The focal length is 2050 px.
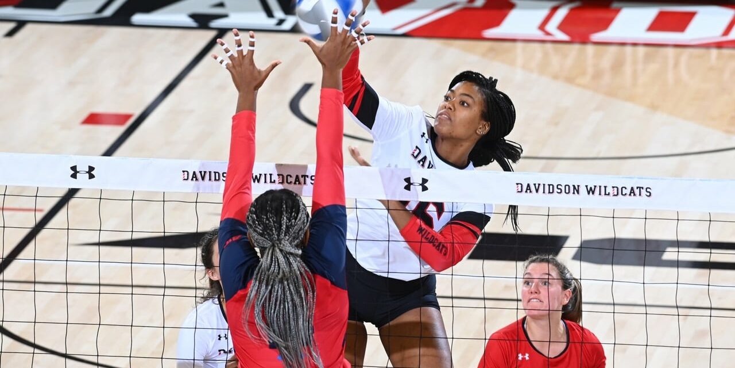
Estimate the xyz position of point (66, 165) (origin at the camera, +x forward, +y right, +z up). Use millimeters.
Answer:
(9359, -1375, 83)

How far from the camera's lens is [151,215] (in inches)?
686

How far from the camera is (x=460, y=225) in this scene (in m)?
9.81

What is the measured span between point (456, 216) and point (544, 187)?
31.1 inches

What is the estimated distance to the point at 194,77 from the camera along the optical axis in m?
23.1

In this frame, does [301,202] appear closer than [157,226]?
Yes

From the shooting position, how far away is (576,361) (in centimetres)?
1042

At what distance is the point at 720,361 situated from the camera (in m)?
13.4

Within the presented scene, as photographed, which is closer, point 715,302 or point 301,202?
point 301,202

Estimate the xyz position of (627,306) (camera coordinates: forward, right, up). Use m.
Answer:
(15.03, 1.91, -0.90)

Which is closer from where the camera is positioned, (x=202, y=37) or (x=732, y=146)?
(x=732, y=146)

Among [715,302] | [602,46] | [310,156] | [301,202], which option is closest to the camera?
[301,202]

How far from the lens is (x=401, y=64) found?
23625 millimetres

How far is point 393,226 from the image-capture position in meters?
10.2

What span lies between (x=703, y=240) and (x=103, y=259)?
4.84 m

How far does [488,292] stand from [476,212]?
5.52m

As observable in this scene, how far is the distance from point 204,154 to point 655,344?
22.5 ft

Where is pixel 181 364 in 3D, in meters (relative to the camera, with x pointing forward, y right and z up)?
(10.60, -0.96, -0.94)

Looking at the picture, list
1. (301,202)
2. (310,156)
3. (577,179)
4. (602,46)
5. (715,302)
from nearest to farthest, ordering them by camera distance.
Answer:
(301,202), (577,179), (715,302), (310,156), (602,46)

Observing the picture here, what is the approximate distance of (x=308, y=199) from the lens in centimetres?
1681

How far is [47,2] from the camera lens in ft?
89.1

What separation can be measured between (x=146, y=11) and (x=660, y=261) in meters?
12.2

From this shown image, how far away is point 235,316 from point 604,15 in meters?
19.3
